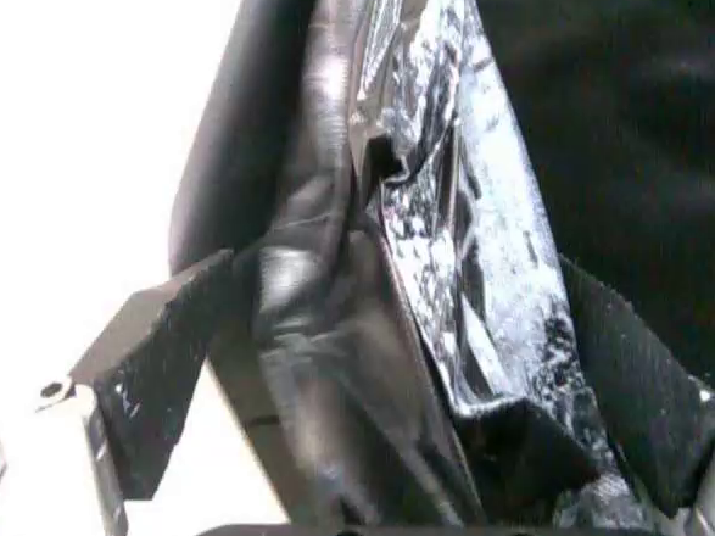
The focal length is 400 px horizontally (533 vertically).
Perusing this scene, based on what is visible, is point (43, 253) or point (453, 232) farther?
point (43, 253)

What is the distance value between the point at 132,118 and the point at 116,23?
29mm

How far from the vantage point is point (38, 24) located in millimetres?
154

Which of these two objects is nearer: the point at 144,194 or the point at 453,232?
the point at 453,232

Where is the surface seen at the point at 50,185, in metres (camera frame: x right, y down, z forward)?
(-0.139, -0.028, 0.176)

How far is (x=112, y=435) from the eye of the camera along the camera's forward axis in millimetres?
63

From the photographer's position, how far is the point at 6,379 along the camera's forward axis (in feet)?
0.675

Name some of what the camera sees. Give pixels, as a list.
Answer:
- bag (454, 215)

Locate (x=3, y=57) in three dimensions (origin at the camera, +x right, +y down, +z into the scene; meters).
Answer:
(-0.142, -0.063, 0.155)

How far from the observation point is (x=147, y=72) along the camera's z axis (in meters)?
0.167

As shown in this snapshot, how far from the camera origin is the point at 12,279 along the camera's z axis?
0.188 meters

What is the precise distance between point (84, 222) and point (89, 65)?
0.181 feet

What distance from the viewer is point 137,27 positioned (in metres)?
0.160

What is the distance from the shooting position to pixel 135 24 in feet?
0.524

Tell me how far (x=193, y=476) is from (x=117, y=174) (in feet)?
0.494

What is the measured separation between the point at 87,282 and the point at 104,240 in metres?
0.020

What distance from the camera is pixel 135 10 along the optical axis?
158mm

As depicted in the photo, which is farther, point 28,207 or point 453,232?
point 28,207
